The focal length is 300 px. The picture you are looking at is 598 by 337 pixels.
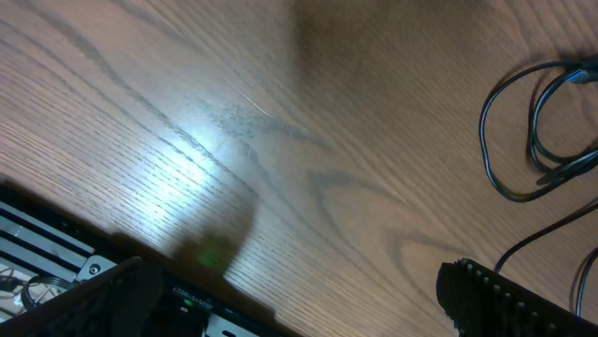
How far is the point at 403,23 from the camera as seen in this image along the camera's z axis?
0.265m

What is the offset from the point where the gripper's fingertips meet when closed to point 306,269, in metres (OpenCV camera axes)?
(0.006, 0.076, 0.237)

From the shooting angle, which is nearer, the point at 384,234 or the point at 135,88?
the point at 135,88

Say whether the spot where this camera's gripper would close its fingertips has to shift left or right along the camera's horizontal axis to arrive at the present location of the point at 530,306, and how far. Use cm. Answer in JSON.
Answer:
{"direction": "right", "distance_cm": 4.8}

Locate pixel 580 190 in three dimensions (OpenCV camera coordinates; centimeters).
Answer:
(31.0, 2.4, 33.3)

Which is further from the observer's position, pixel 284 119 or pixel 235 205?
pixel 235 205

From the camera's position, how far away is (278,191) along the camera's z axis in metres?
0.302

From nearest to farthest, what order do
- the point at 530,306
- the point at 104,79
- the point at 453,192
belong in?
the point at 530,306 → the point at 104,79 → the point at 453,192

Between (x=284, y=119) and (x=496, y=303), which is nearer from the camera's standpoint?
(x=496, y=303)

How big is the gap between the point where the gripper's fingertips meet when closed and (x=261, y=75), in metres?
0.211

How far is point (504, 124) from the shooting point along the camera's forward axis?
0.991 feet

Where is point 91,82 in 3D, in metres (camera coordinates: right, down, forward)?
(-0.180, -0.074, 0.257)

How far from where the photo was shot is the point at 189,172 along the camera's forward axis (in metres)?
0.288

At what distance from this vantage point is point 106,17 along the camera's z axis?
0.244 meters

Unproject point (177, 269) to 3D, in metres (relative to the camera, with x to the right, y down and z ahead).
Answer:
(-0.130, 0.105, 0.319)

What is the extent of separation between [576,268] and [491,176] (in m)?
0.182

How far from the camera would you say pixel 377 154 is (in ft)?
0.983

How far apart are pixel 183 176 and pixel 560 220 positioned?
1.359ft

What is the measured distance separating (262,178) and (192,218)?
0.082 meters

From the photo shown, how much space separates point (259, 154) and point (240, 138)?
0.023 m

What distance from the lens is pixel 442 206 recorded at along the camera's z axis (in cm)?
32.4

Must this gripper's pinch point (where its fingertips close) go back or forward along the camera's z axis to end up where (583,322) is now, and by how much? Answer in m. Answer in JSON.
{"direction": "back", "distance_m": 0.039}

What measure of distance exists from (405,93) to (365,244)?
16.2 centimetres

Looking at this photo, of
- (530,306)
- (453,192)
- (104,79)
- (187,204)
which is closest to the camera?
(530,306)

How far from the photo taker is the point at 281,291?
13.33 inches

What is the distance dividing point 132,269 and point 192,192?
22.1 cm

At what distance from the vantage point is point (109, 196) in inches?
11.34
